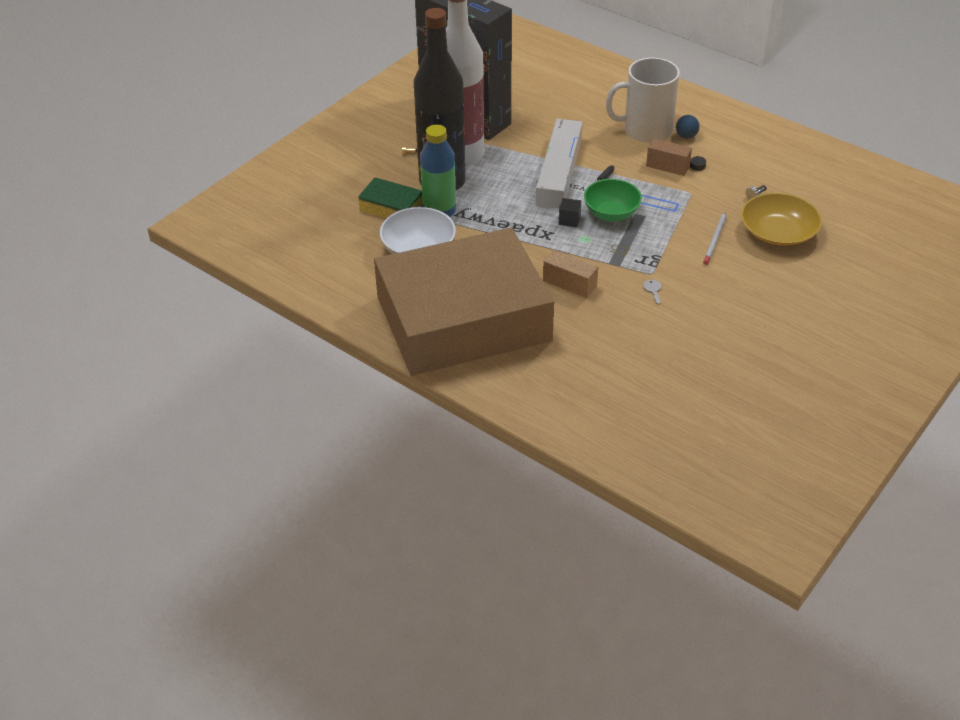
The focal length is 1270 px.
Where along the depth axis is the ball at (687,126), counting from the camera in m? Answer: Around 2.11 m
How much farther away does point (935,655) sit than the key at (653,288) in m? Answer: Around 0.60 m
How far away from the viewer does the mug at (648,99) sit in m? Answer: Around 2.08 m
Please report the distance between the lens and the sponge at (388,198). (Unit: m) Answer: Around 1.99 m
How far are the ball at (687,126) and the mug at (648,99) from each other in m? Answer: Around 0.09 m
